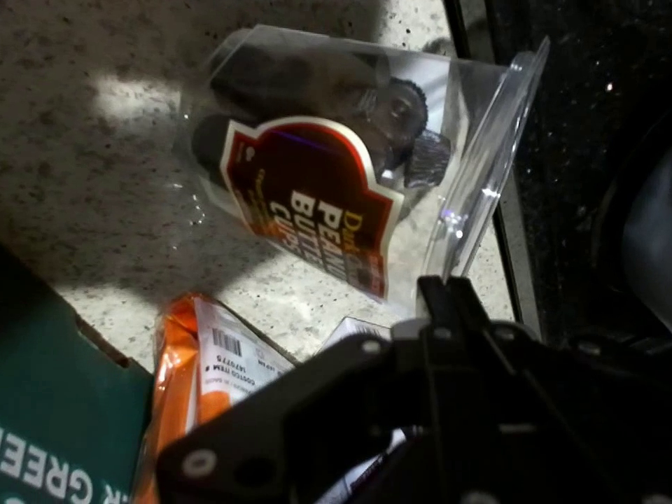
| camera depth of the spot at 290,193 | 188 millimetres |
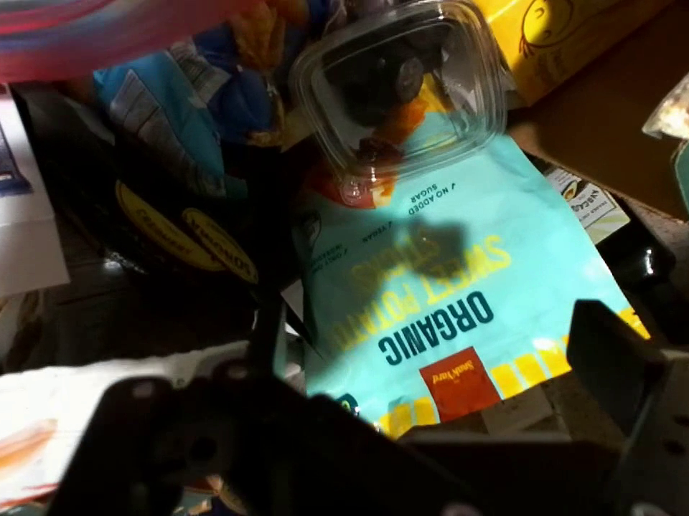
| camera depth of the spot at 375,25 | 313 millimetres |
